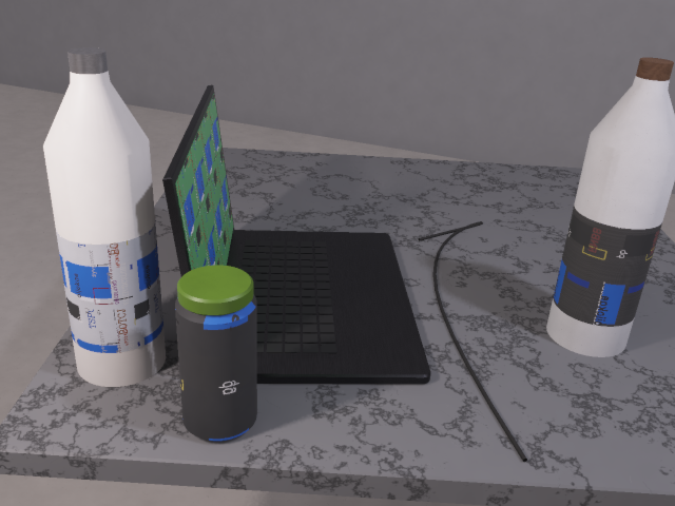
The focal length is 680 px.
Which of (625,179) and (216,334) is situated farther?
(625,179)

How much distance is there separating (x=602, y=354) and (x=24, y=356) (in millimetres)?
1492

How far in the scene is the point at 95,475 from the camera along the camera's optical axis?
0.58 meters

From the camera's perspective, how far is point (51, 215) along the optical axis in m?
2.52

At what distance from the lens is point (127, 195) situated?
22.79 inches

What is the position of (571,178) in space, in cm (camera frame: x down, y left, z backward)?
(-13.8, -43.4, -126.0)

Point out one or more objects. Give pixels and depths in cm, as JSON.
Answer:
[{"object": "jar", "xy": [217, 351], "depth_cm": 54.7}, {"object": "laptop", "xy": [299, 277], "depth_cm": 84.5}, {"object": "bottle", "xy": [617, 216], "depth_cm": 67.2}]

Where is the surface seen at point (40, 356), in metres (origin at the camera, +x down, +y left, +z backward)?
(0.269, 0.770, -1.742)

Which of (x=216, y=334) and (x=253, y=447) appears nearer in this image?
(x=216, y=334)

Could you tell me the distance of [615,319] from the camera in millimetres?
723

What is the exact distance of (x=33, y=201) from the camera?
8.594ft

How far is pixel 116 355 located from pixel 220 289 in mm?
165

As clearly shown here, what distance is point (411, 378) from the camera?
67.8 cm

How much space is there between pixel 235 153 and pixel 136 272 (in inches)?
27.96

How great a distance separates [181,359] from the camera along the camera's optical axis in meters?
0.57

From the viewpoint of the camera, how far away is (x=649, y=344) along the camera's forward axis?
0.77 m

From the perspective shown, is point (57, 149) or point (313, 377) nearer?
point (57, 149)

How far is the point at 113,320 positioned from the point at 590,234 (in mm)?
479
